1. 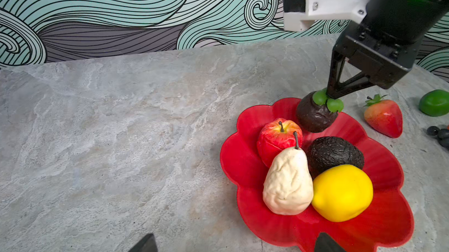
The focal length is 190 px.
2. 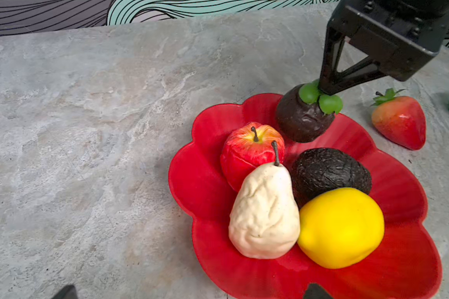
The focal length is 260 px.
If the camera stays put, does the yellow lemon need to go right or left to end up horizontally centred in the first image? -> Left.
